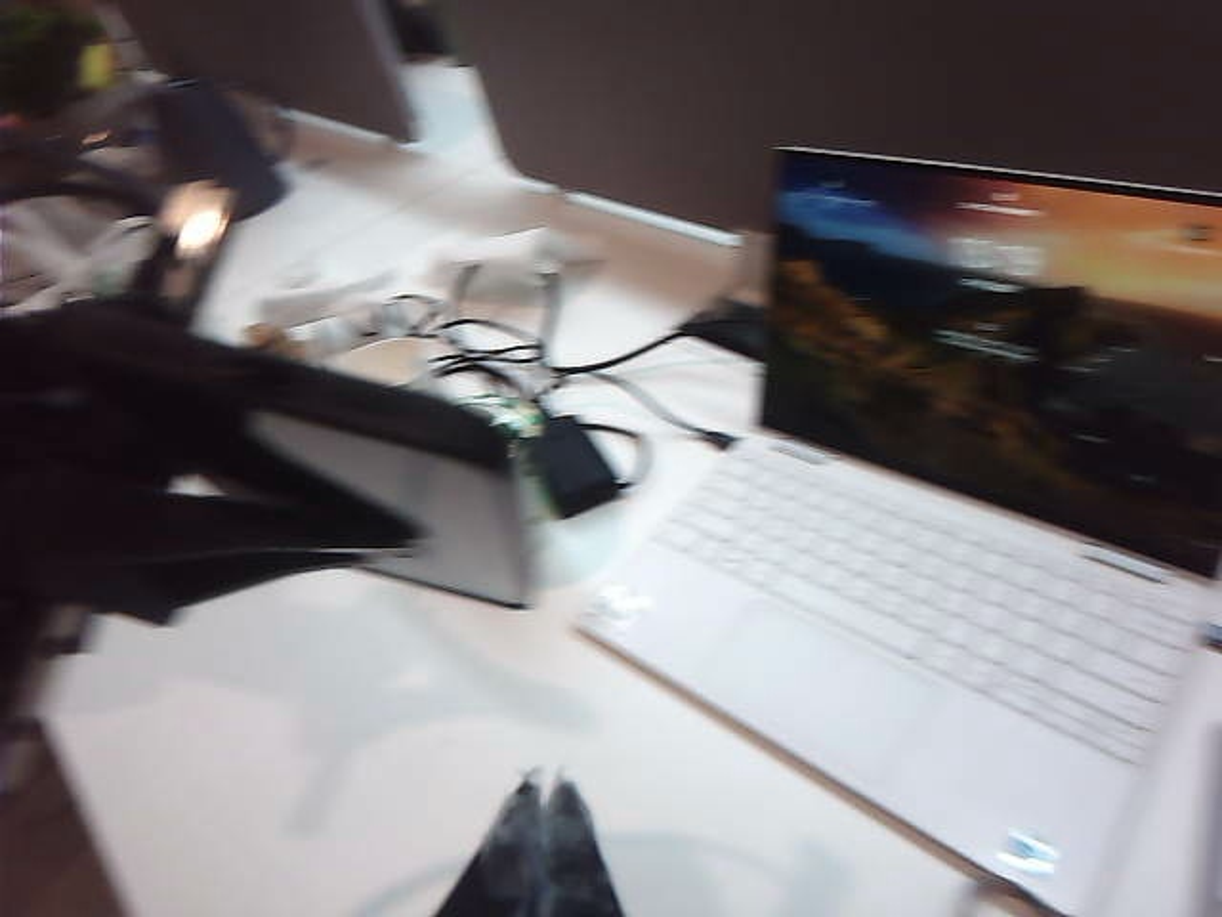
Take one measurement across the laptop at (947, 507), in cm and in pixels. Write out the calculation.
Physical span ≈ 33.5 cm
Endpoints: (833, 777), (1087, 181)
Span in pixels = √((1087 − 833)² + (777 − 181)²) = 648 px
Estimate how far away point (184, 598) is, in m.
0.241
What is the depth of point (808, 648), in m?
0.490
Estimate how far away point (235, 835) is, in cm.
47.8
